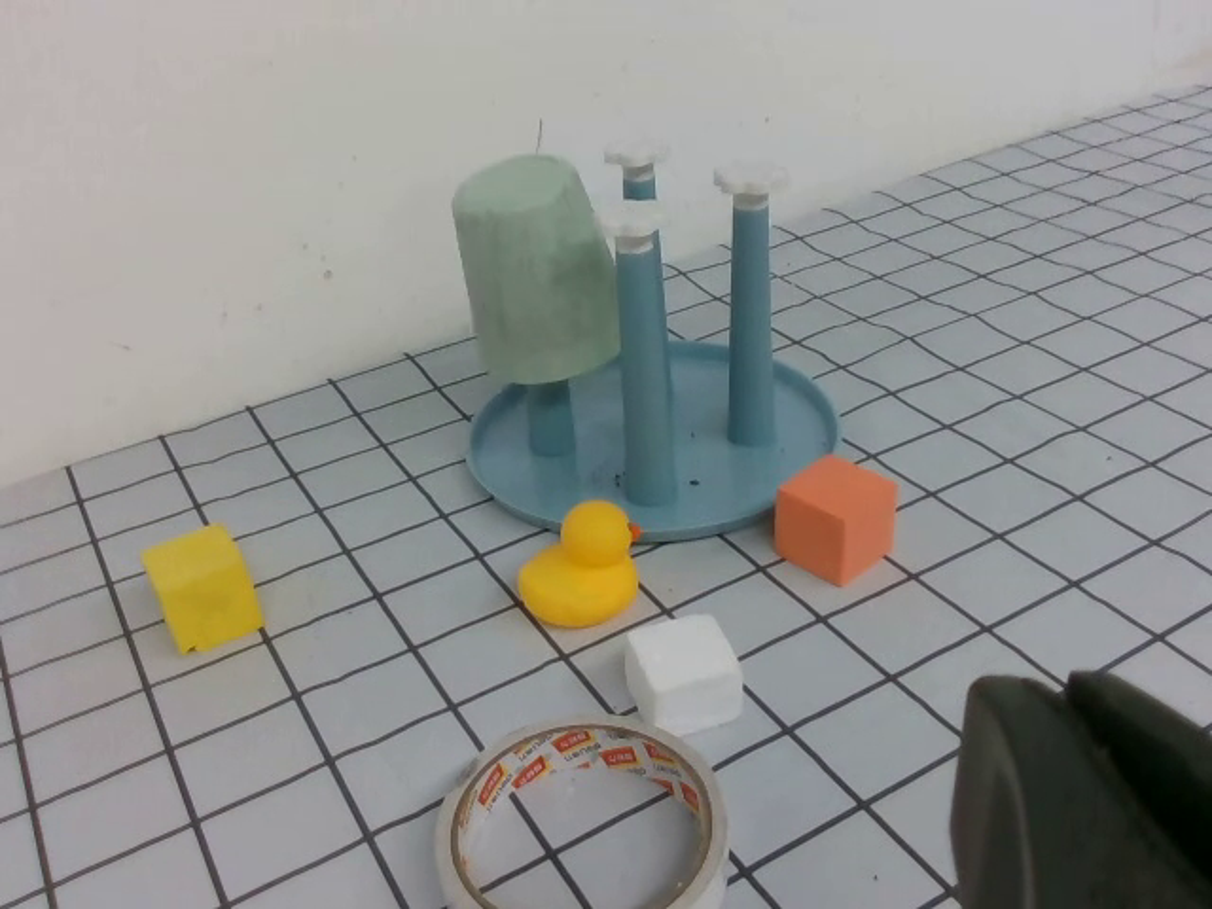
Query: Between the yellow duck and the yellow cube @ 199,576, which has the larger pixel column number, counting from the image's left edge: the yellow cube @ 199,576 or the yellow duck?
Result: the yellow duck
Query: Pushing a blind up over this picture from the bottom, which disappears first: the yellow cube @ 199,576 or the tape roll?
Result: the tape roll
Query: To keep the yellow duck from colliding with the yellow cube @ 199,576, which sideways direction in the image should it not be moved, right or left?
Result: left
